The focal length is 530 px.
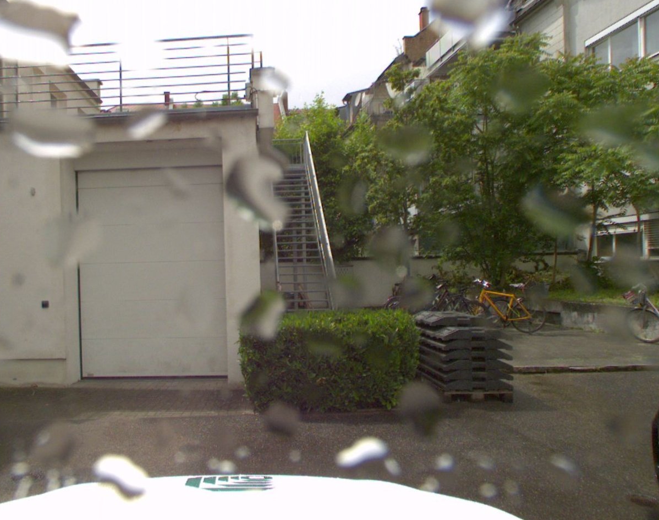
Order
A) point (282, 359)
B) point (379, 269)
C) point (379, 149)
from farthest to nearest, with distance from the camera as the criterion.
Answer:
point (379, 269) → point (379, 149) → point (282, 359)

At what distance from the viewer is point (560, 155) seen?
1377cm

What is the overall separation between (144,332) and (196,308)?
933 millimetres

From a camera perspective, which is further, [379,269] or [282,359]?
[379,269]

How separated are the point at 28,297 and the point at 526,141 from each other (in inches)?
480

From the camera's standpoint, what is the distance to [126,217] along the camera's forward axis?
8.28 metres

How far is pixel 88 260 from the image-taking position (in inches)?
322

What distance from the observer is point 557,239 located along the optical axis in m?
18.1

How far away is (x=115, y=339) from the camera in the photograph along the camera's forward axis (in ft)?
26.8

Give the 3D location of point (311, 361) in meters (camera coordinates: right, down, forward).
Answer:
(-0.24, 1.09, 5.86)

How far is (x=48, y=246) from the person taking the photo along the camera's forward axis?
738 cm

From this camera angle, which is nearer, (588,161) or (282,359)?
(282,359)

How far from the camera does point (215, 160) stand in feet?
27.5

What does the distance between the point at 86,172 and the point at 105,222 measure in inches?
34.5

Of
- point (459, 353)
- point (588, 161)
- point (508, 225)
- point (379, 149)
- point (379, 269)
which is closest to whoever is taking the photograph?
point (459, 353)

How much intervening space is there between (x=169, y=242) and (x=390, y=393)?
4.28 metres

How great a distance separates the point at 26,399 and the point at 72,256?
7.40ft

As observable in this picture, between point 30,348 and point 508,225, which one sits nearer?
point 30,348

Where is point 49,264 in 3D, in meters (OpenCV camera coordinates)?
(-4.23, 0.06, 7.38)

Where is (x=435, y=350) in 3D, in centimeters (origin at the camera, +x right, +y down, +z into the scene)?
(120, 109, 678)

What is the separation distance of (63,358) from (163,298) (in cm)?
178

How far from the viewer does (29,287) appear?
7.32m

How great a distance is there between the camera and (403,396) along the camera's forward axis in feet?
20.6
